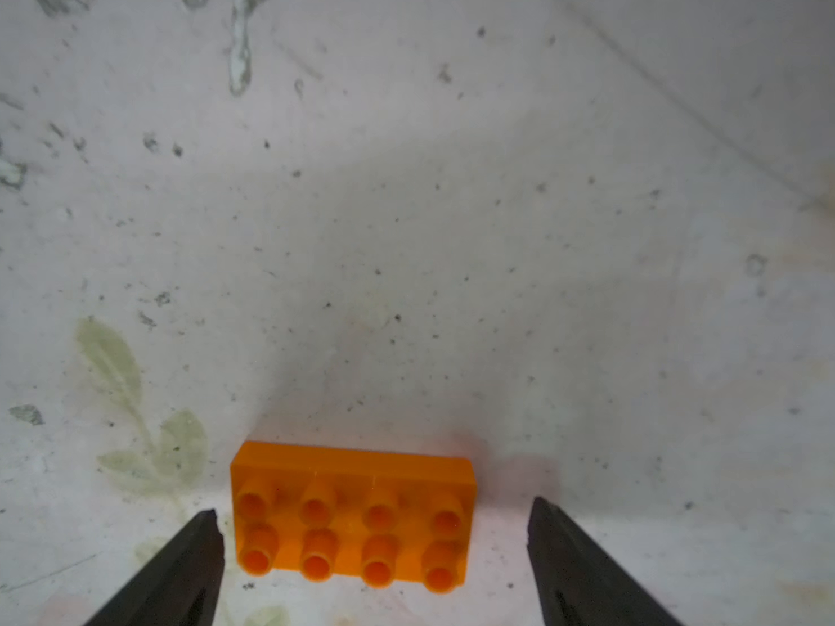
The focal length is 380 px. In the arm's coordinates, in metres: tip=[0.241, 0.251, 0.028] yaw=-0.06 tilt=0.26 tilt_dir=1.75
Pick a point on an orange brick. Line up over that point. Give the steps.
Orange brick: pixel (352, 513)
Where the gripper would land: (376, 529)
Error right in the picture ≈ -0.006 m
Error up in the picture ≈ 0.003 m
Picture right, in the arm's axes = (cos(yaw), sin(yaw)) = (cos(-0.06), sin(-0.06)) = (0.998, -0.060)
Picture up, in the arm's axes = (-sin(yaw), cos(yaw)) = (0.060, 0.998)
Move = error right × picture right + error up × picture up = -0.006 × (0.998, -0.060) + 0.003 × (0.060, 0.998) = (-0.006, 0.003) m
Goal = tip + move = (0.241, 0.251) + (-0.006, 0.003) = (0.235, 0.254) m
Distance to move = √((-0.006)² + 0.003²) = 0.007 m
Already lined up (within 0.02 m)? 0.007 < 0.02, so yes
